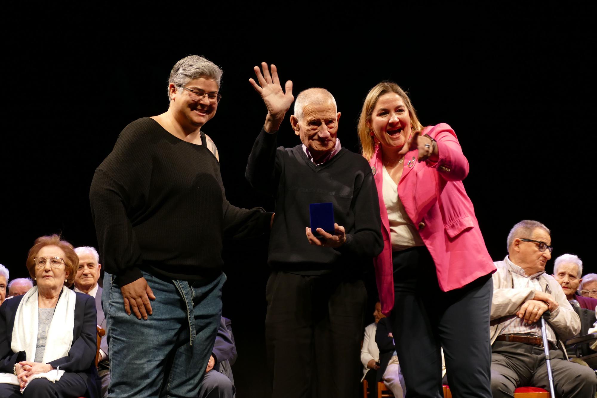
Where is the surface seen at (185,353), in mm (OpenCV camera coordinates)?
(-353, 484, 1620)

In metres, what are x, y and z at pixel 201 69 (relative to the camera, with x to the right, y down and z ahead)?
(-0.31, -0.42, 1.66)

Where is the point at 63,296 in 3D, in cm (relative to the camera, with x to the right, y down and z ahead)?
(-130, 54, 286)

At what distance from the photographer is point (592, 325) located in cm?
361

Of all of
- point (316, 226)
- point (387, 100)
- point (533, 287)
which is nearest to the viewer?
point (316, 226)

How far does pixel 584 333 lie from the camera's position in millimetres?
3588

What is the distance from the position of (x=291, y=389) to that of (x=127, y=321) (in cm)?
54

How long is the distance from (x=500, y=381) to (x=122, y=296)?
2.05m

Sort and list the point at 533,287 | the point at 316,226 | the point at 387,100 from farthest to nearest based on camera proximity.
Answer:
the point at 533,287 → the point at 387,100 → the point at 316,226

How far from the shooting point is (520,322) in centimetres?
290

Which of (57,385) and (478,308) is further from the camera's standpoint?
(57,385)

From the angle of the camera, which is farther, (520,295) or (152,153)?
(520,295)

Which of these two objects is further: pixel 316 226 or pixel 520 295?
pixel 520 295

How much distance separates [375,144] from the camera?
6.66 feet

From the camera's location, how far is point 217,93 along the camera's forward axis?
173 cm

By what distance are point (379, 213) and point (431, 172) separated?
0.79 feet

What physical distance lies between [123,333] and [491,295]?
122 cm

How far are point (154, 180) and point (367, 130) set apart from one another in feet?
2.79

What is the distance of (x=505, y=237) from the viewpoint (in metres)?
4.80

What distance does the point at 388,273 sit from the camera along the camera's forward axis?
5.88ft

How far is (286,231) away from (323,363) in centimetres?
43

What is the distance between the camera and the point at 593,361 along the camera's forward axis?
3.21 m

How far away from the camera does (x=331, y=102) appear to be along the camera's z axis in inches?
69.3
